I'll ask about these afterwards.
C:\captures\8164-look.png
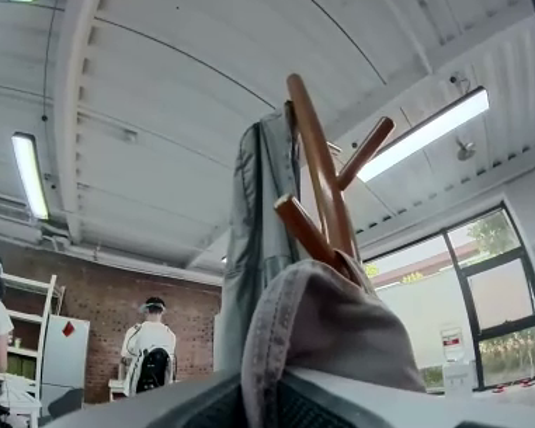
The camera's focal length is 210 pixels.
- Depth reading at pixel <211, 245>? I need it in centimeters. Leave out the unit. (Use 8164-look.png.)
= 305
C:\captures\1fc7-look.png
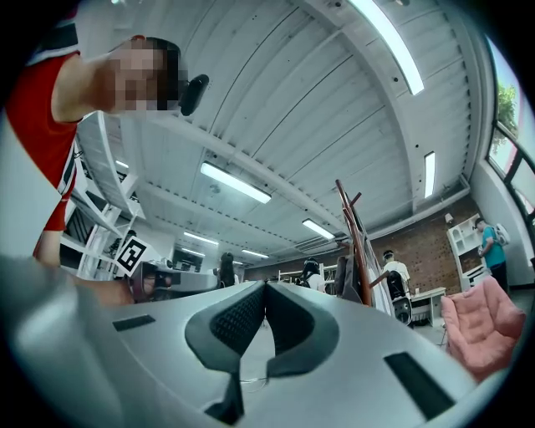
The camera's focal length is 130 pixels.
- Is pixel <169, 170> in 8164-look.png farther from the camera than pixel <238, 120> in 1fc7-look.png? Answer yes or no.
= yes
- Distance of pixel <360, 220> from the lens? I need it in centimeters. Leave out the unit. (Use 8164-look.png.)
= 303
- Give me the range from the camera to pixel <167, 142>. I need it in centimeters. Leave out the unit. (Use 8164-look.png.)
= 182
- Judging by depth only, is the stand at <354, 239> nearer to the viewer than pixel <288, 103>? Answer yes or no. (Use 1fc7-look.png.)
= yes
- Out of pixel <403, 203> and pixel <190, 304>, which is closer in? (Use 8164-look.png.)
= pixel <403, 203>
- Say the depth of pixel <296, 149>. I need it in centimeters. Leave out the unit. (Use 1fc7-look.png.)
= 171
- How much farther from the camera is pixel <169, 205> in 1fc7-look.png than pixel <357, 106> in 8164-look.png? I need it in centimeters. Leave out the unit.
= 155
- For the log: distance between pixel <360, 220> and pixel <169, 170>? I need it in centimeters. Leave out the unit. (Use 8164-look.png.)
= 259
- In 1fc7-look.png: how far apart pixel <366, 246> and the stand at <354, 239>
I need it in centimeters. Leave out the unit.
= 7
